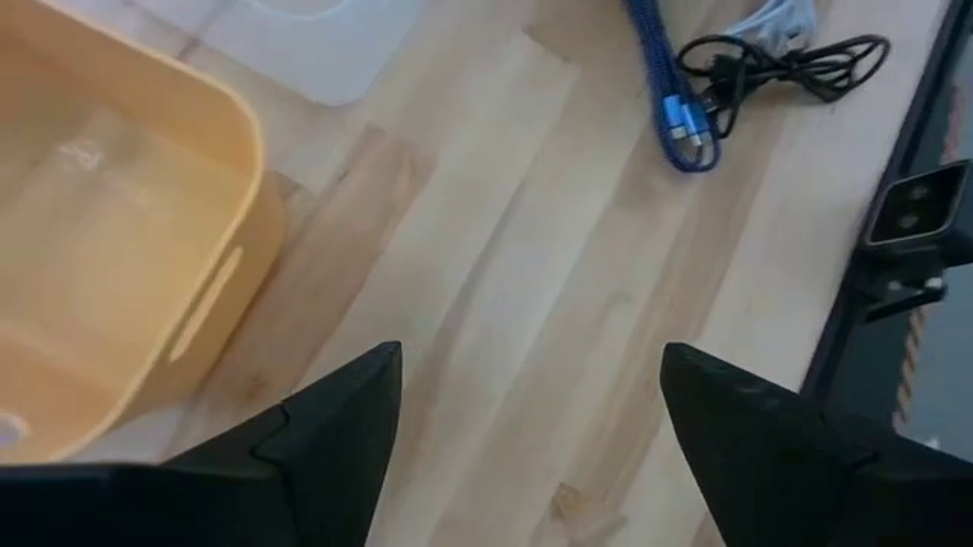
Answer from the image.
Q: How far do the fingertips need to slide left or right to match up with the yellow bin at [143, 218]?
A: 185 millimeters left
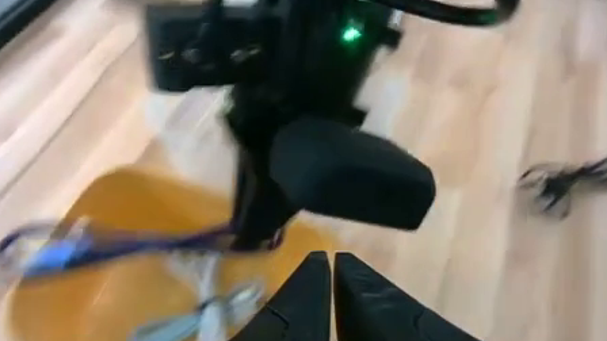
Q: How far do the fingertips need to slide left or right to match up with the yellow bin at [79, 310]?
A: 182 millimeters left
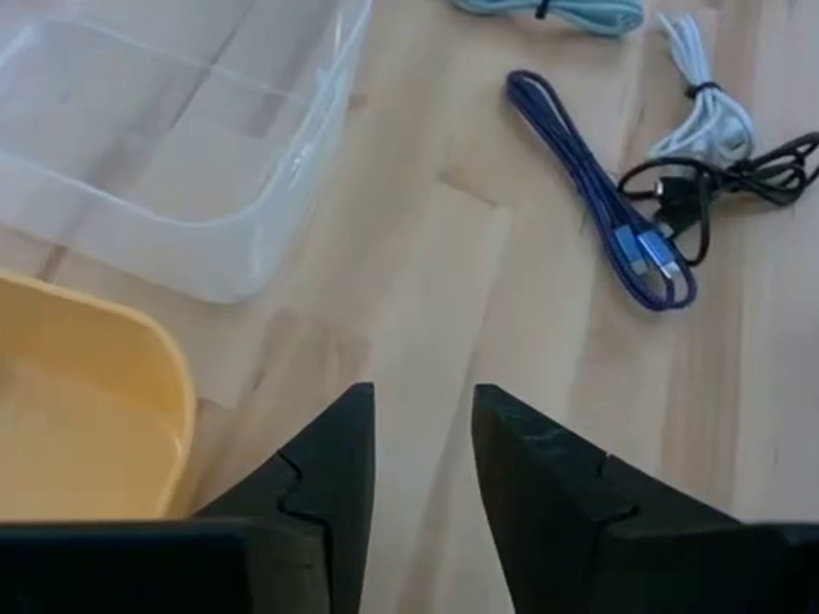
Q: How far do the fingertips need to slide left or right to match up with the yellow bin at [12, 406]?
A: 157 millimeters left
